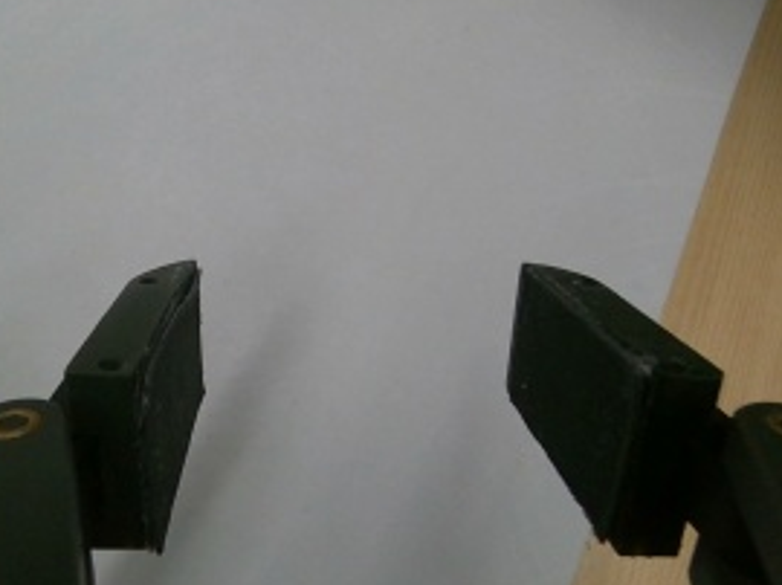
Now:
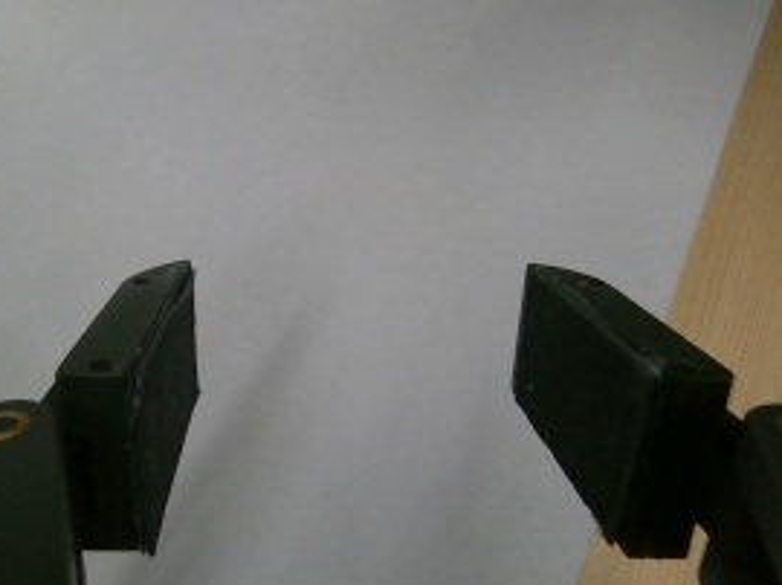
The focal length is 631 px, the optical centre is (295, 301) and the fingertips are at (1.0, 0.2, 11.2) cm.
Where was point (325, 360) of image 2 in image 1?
[314, 364]
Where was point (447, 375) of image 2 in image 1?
[438, 379]
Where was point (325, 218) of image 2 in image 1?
[314, 217]
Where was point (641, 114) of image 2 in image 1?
[634, 114]
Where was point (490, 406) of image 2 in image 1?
[484, 406]
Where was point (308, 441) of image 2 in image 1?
[296, 446]
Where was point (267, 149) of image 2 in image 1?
[256, 144]
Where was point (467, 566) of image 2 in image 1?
[457, 570]
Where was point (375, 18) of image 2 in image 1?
[365, 8]
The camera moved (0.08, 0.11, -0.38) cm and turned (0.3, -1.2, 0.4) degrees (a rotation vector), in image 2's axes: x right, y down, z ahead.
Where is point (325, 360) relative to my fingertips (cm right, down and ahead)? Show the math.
In image 1: (314, 364)
Lens distortion: small
With the camera's turn undone = (314, 364) rotated by (-0.3, 1.2, -0.4) degrees = (328, 367)
Parallax in y = 367 − 360 = 7 px, too small to triangulate
Depth ≈ 17.1 cm
Right of the camera = (x − centre x) × depth ÷ focal length = (325 − 295) × 17.1 ÷ 631 = 0.8 cm
Down from the camera = (y − centre y) × depth ÷ focal length = (360 − 301) × 17.1 ÷ 631 = 1.6 cm
Offset = (right, down, depth) − fingertips = (0.8, 1.6, 17.1) − (1.0, 0.2, 11.2) = (-0.2, 1.4, 5.9) cm
Between the fingers? no
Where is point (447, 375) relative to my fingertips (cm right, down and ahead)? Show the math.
In image 1: (438, 379)
Lens distortion: small
With the camera's turn undone = (438, 379) rotated by (-0.3, 1.2, -0.4) degrees = (453, 382)
Parallax in y = 382 − 375 = 7 px, too small to triangulate
Depth ≈ 17.6 cm
Right of the camera = (x − centre x) × depth ÷ focal length = (447 − 295) × 17.6 ÷ 631 = 4.2 cm
Down from the camera = (y − centre y) × depth ÷ focal length = (375 − 301) × 17.6 ÷ 631 = 2.1 cm
Offset = (right, down, depth) − fingertips = (4.2, 2.1, 17.6) − (1.0, 0.2, 11.2) = (3.2, 1.9, 6.4) cm
Between the fingers? no
